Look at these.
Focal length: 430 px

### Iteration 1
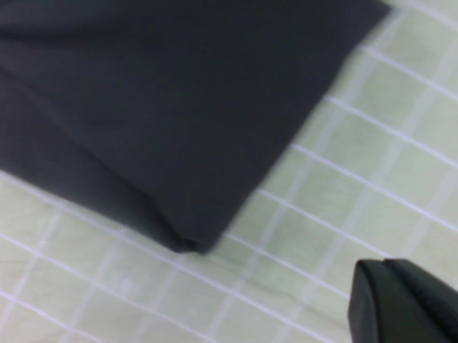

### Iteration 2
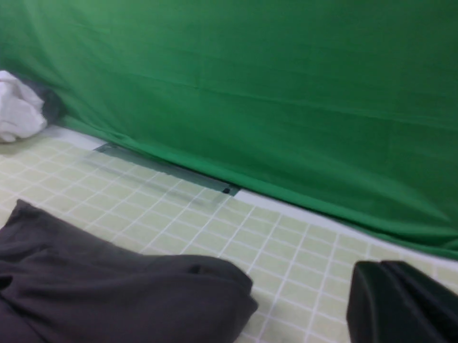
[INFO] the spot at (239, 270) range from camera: 518 millimetres
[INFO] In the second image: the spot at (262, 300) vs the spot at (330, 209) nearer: the spot at (262, 300)
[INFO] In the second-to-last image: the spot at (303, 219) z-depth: 317 millimetres
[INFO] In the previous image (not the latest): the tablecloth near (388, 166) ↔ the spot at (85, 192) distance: 219 millimetres
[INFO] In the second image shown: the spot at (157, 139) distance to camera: 860 millimetres
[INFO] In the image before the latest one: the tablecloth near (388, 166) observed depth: 313 millimetres
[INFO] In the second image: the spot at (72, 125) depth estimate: 935 millimetres
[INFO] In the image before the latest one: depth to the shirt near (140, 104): 301 millimetres
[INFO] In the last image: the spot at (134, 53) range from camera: 813 millimetres
